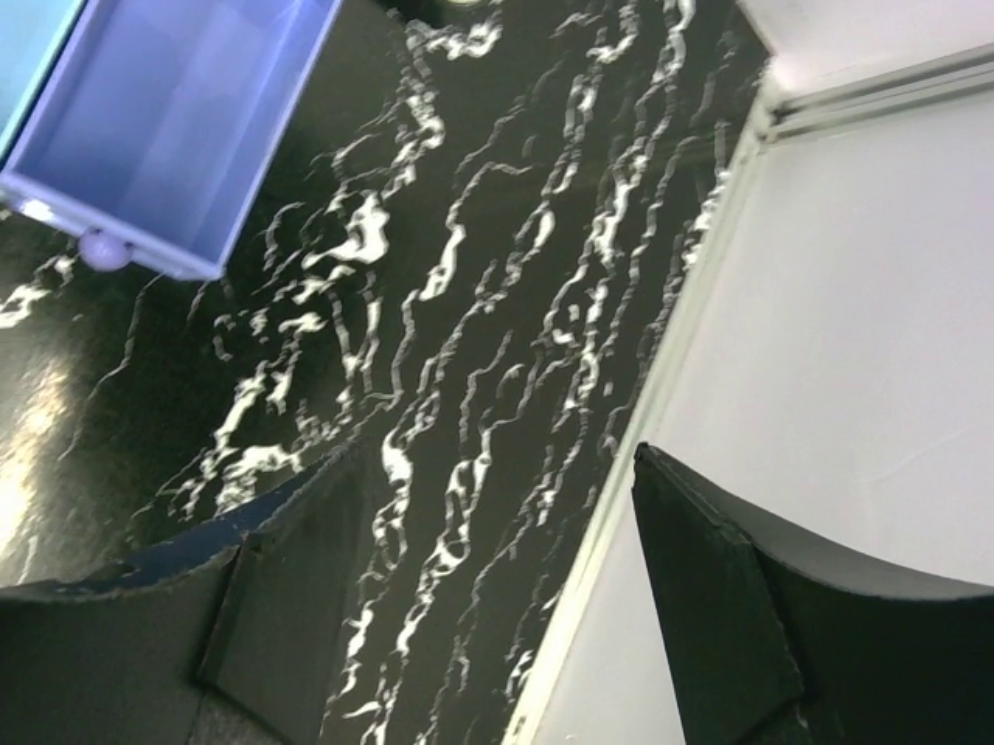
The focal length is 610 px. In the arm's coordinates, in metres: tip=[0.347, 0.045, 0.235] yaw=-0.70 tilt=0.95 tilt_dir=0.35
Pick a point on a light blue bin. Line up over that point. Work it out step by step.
Light blue bin: at (143, 151)
Where the gripper would land: (270, 389)
Gap right in the image ≈ -0.056 m
Gap up in the image ≈ 0.118 m
Image right, in the arm's axes = (cos(yaw), sin(yaw)) = (cos(-0.70), sin(-0.70)) = (0.765, -0.644)
Image up, in the arm's axes = (-sin(yaw), cos(yaw)) = (0.644, 0.765)
Move = gap right * image right + gap up * image up = -0.056 * (0.765, -0.644) + 0.118 * (0.644, 0.765) = (0.033, 0.126) m
Goal = tip + move = (0.347, 0.045) + (0.033, 0.126) = (0.380, 0.171) m
Distance to move = sqrt(0.033^2 + 0.126^2) = 0.130 m
Lined up before the move (within 0.02 m)? 0.130 >= 0.02, so no
